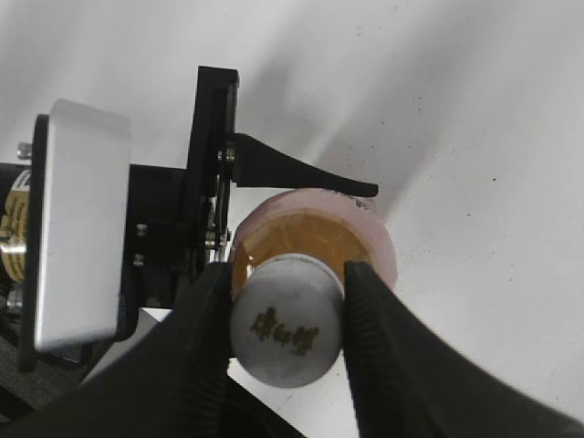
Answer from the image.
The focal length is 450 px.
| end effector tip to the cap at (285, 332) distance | 1.2 cm |
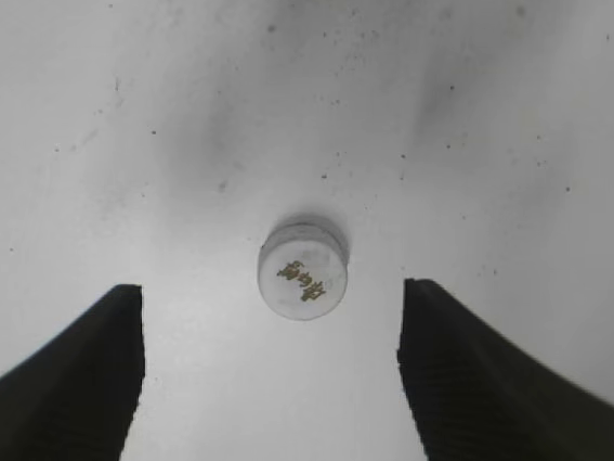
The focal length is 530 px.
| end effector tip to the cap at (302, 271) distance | 4.2 cm |
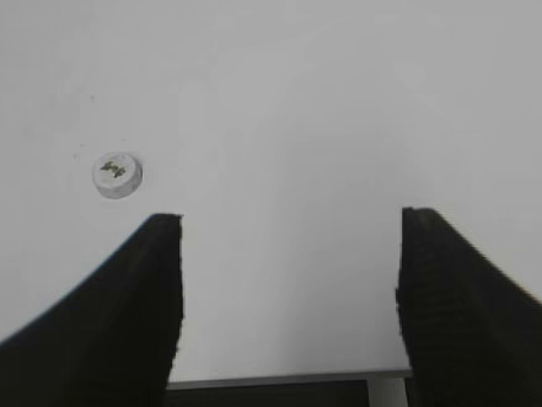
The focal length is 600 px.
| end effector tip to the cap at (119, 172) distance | 29.3 cm |
